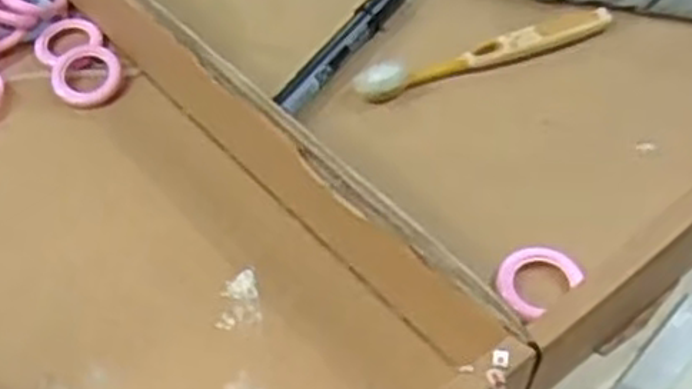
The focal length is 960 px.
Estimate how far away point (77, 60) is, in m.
0.503
